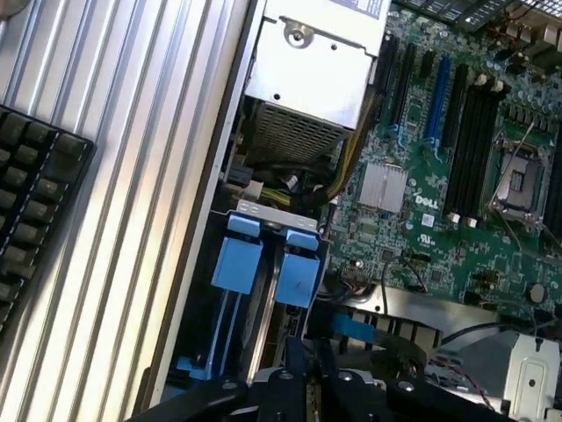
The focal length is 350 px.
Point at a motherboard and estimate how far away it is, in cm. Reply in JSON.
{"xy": [451, 191], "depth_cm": 35.3}
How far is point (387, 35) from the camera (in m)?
0.34
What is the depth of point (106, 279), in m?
0.32
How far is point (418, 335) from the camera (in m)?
0.26
